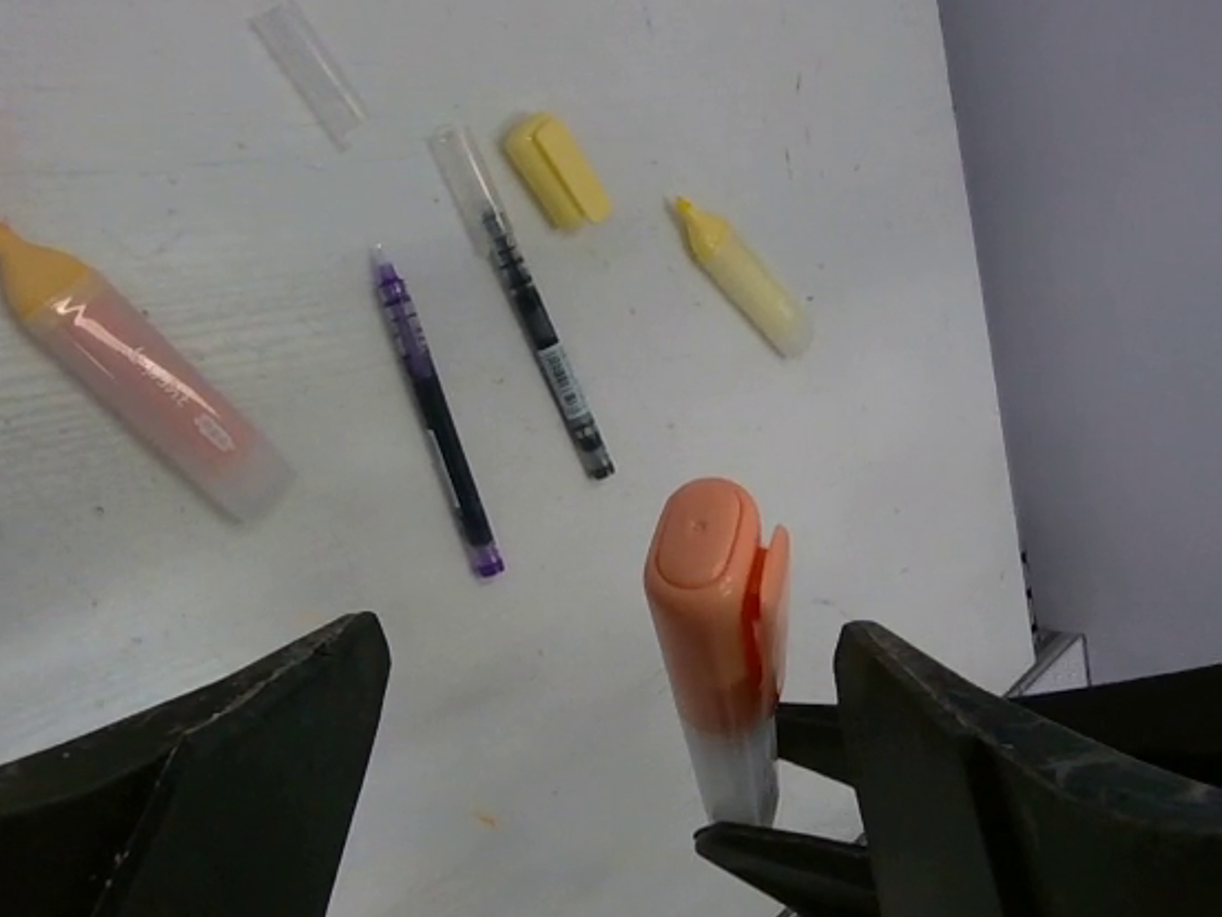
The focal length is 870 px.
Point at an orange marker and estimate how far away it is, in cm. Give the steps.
Position in the image: (63, 300)
Edge pixels: (89, 388), (151, 325)
Span in pixels = √((151 - 89)² + (388 - 325)²) = 88 px
Actual span ≈ 2.4 cm
Distance from the camera = focal length · actual span / span in pixels = 870 · 2.4 / 88 = 23.7 cm
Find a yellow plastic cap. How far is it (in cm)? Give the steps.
Position in the image: (545, 153)
Edge pixels: (523, 120), (588, 220)
Span in pixels = √((588 - 523)² + (220 - 120)²) = 119 px
Actual span ≈ 4.3 cm
Distance from the camera = focal length · actual span / span in pixels = 870 · 4.3 / 119 = 31.4 cm
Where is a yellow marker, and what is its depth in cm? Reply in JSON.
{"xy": [780, 315], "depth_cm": 42.2}
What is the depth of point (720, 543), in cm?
11.8
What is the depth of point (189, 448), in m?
0.249
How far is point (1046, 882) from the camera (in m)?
0.072
